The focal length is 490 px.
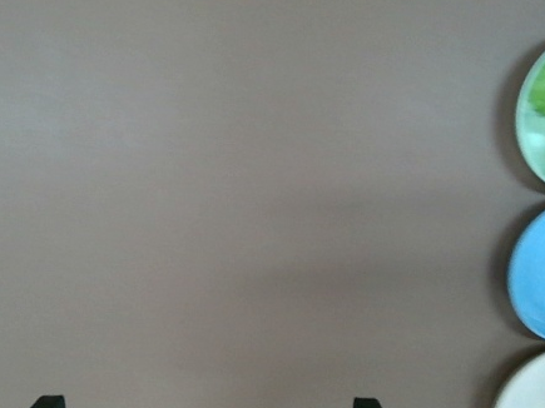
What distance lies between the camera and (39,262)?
0.576 meters

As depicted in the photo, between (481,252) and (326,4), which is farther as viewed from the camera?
(481,252)

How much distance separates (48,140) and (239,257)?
269 millimetres

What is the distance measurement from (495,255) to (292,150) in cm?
30.4

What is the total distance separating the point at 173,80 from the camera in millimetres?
576

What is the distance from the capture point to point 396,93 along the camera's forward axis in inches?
24.10

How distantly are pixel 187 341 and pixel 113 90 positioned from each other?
322 millimetres

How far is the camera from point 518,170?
64.3cm

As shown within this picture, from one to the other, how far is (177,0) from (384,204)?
0.347 meters

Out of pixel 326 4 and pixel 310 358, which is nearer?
pixel 326 4

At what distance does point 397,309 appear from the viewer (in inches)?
25.33

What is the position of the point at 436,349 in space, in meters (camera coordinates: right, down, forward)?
(0.221, 0.198, 0.657)

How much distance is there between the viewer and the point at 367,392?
0.652m

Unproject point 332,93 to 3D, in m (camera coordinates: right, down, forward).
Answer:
(0.071, -0.132, 0.602)

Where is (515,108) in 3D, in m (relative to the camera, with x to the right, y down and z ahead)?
(0.301, -0.118, 0.633)

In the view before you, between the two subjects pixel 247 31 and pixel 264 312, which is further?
pixel 264 312

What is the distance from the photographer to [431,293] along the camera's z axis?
64.7 centimetres

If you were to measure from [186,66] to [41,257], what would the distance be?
29.0cm

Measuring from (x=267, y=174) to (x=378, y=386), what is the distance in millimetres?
325

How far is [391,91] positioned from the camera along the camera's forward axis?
2.005 ft

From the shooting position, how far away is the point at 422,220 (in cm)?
63.4
